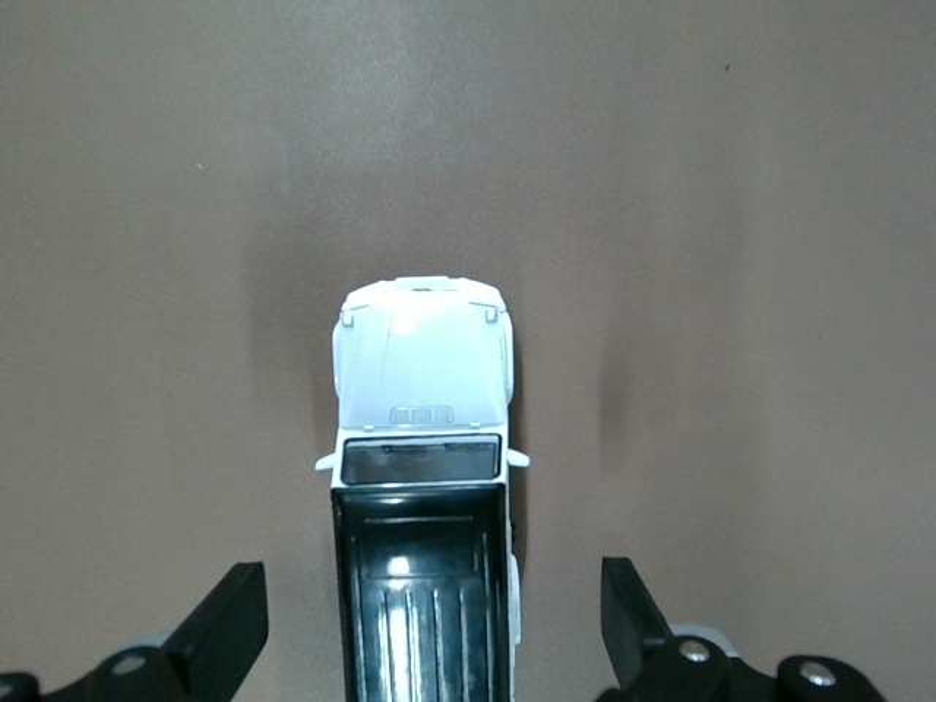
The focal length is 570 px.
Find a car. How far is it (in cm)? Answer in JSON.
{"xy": [420, 464], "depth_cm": 14.5}
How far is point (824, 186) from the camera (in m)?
0.178
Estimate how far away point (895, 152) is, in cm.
17.7
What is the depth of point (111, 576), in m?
0.191
